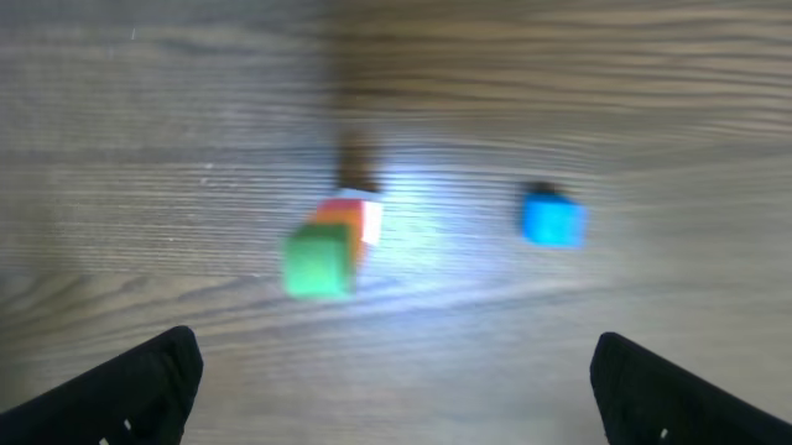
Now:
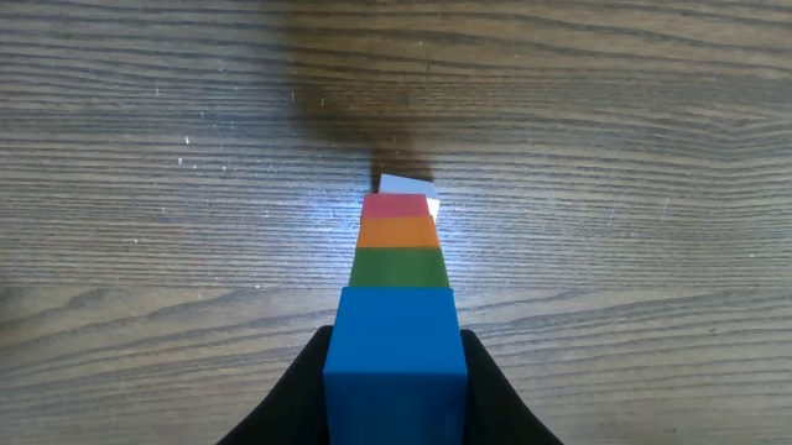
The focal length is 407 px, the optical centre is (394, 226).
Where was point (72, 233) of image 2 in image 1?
[128, 233]
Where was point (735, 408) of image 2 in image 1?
hidden
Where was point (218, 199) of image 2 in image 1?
[229, 208]
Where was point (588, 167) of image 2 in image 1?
[497, 181]
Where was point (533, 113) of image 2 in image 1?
[451, 141]
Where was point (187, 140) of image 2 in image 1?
[209, 166]
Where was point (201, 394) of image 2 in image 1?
[212, 366]
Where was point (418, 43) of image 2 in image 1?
[364, 96]
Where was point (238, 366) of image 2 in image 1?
[241, 342]
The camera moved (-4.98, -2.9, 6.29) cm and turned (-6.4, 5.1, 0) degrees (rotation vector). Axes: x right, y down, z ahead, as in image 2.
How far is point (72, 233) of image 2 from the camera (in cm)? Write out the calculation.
In image 1: (128, 233)
Lens distortion: small
Corrected for the turn = (128, 233) rotated by (6.4, -5.1, 0) degrees = (72, 186)
Parallax in y = 186 - 233 = -47 px
Pixels from centre = 186 - 226 = -40 px
Depth = (focal length * move down - pixels from centre * move ahead) / parallax = (407 * (-2.9) - (-40) * 6.29) / (-47) = (-1180.3 - (-251.6)) / (-47) = -928.7 / (-47) = 19.8 cm
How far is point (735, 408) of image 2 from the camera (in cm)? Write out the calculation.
In image 1: hidden, so can't triangulate
Estimated depth ≈ 25.1 cm
